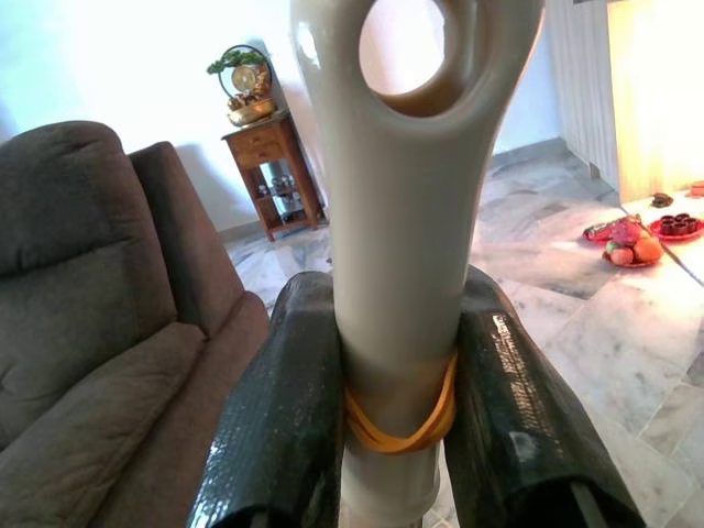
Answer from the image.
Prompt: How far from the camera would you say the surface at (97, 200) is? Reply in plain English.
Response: The camera's distance to the surface at (97, 200) comes out to 0.801m.

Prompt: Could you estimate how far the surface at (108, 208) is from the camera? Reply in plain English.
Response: Seen from the camera, the surface at (108, 208) lies at a depth of 0.808m.

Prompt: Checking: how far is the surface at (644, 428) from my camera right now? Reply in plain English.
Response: The depth of the surface at (644, 428) is 0.954m.

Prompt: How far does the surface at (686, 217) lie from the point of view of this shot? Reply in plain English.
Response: From the viewpoint of this photo, the surface at (686, 217) is 1.493m away.

